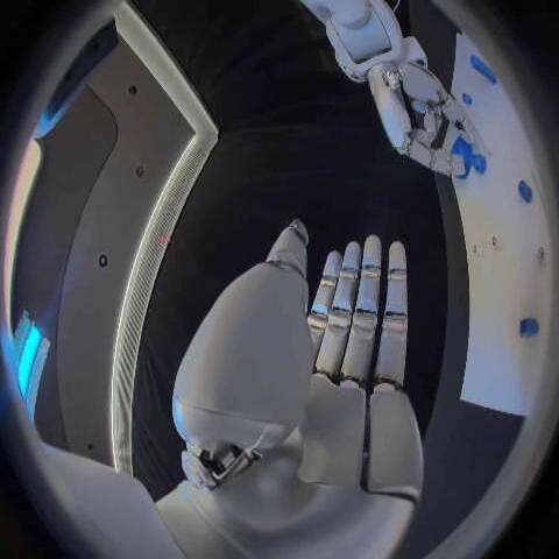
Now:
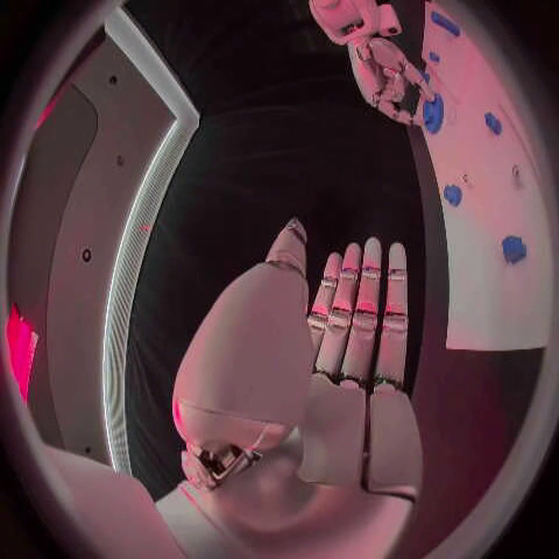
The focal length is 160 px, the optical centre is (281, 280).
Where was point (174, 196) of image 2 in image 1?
[191, 209]
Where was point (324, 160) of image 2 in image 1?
[342, 184]
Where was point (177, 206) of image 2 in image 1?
[194, 220]
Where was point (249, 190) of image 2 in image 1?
[267, 211]
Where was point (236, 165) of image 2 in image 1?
[254, 185]
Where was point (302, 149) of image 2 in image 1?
[320, 172]
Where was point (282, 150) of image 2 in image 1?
[300, 172]
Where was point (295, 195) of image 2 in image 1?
[312, 219]
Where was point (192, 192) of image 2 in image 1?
[210, 208]
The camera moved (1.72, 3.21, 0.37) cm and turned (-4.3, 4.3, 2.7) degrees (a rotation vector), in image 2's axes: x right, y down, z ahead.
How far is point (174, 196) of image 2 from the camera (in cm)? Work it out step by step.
Match in image 1: (191, 209)
Lens distortion: too large to triangulate
Depth ≈ 98.1 cm
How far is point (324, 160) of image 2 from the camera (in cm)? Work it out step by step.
Match in image 1: (342, 184)
Lens distortion: too large to triangulate
Depth ≈ 73.4 cm
